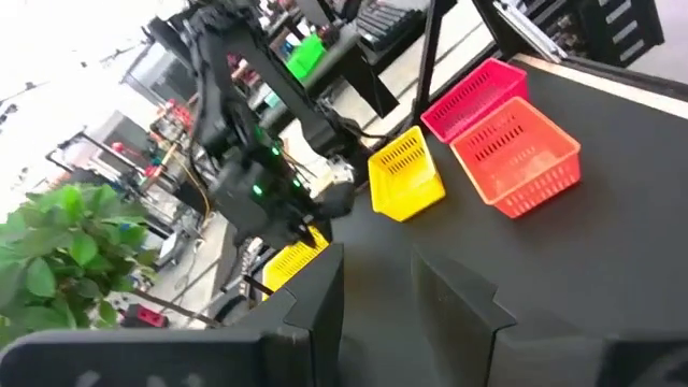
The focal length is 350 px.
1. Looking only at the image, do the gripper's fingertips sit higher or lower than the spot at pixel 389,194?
lower
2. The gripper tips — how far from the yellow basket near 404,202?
441 millimetres
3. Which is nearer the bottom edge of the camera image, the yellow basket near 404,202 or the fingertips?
the fingertips
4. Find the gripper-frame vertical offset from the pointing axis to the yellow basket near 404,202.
139 millimetres down
